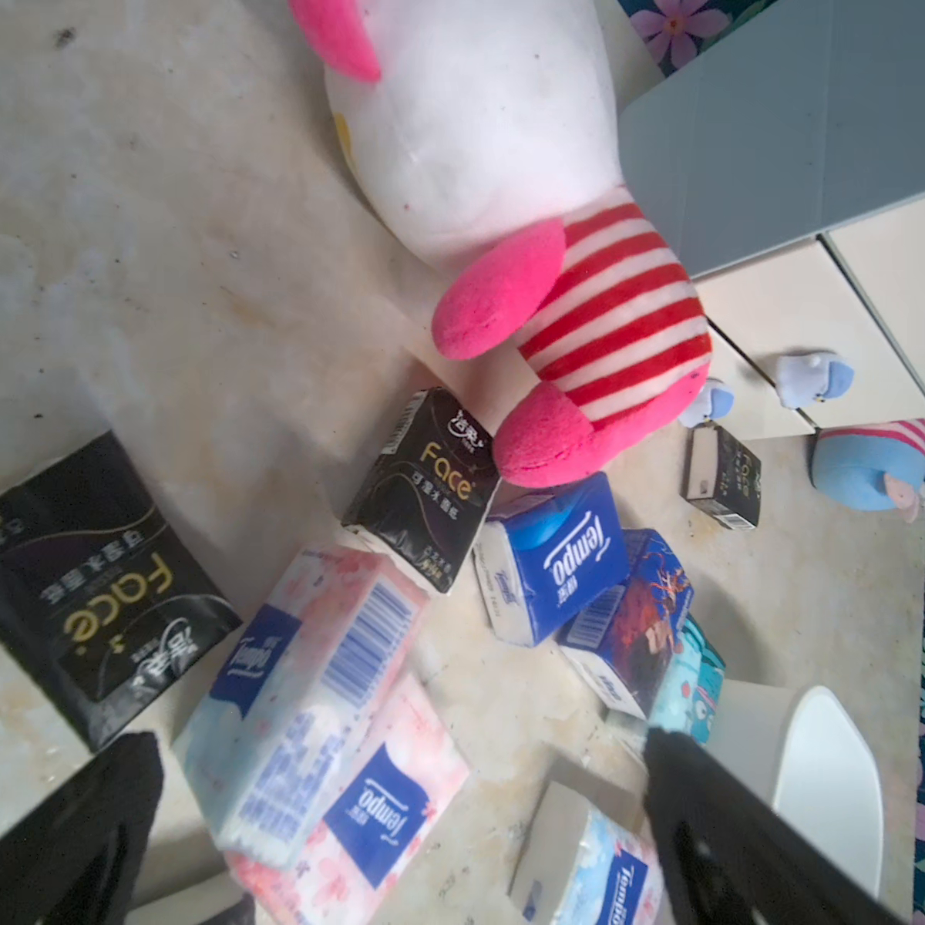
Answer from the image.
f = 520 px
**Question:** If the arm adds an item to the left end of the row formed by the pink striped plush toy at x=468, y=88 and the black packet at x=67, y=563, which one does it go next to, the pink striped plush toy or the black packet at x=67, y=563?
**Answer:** the black packet

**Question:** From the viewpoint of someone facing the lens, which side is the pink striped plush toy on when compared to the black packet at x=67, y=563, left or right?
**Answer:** left

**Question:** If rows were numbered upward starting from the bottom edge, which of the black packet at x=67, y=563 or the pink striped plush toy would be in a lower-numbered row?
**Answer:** the black packet

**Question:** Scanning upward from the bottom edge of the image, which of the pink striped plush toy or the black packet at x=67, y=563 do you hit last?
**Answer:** the pink striped plush toy

